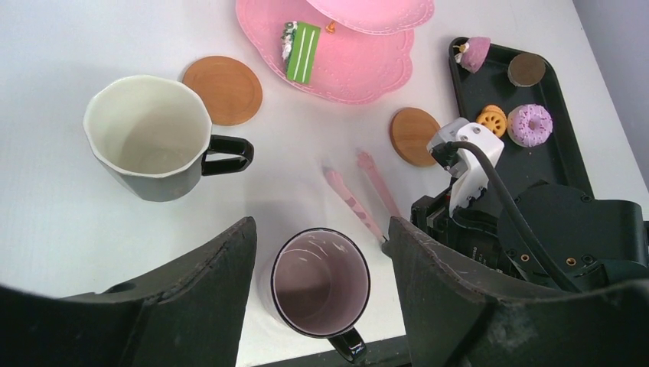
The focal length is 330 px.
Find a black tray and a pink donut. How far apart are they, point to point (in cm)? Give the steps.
Black tray: pixel (548, 162), depth ≈ 55.3 cm
Pink donut: pixel (530, 118), depth ≈ 51.7 cm
Offset in the image plane ≈ 8.5 cm
Depth offset = 55.3 − 51.7 = 3.6 cm
Straight-line distance = √(offset in the image plane² + depth offset²) = √(8.5² + 3.6²) = 9.2 cm
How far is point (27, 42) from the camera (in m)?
0.330
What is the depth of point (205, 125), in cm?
26.0
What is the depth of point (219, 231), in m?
0.340
